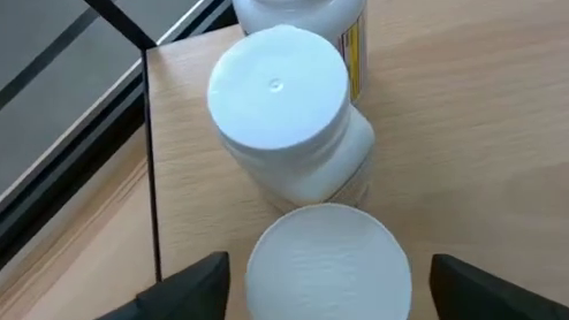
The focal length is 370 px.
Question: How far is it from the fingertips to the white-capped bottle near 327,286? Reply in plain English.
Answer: It's 1.1 centimetres.

